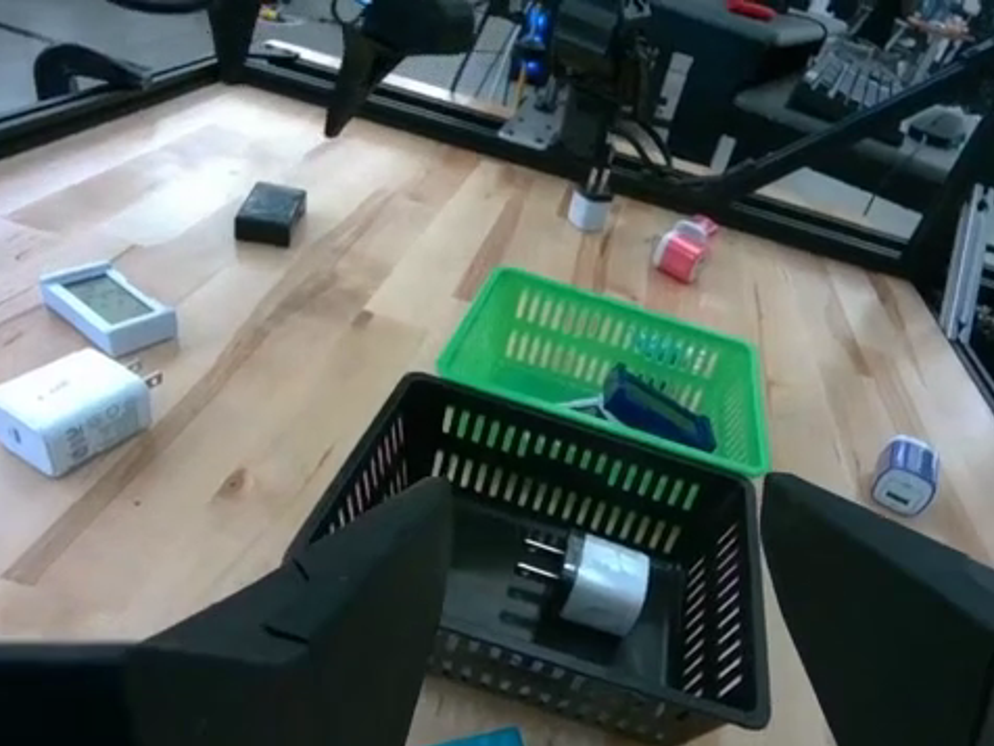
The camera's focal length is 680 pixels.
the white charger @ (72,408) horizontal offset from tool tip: Left 8 inches
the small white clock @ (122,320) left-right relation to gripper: Left
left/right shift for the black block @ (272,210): Left 8 inches
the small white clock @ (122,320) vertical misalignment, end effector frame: Down 1 inch
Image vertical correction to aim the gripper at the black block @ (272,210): Up
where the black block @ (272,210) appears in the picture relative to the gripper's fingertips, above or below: Above
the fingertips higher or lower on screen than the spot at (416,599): Higher
